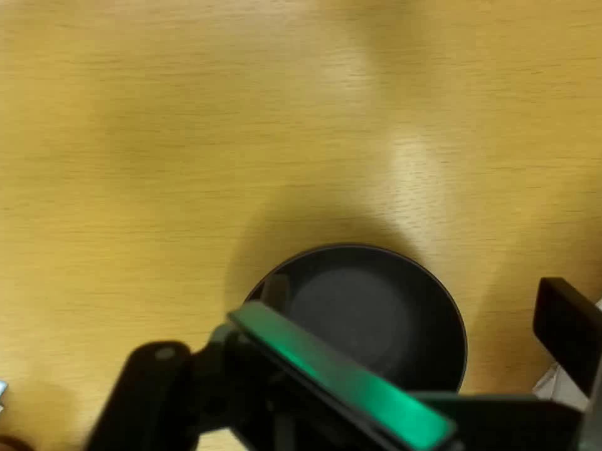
the depth at the spot at pixel (x=304, y=393)?
A) 0.041 m B) 0.087 m C) 0.020 m D) 0.183 m
B)
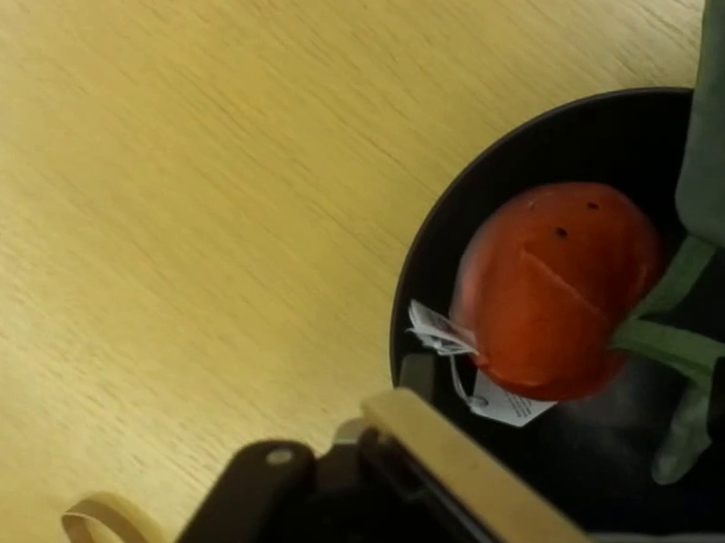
the depth at the spot at pixel (x=245, y=292)?
A) 0.065 m B) 0.143 m C) 0.313 m
C)
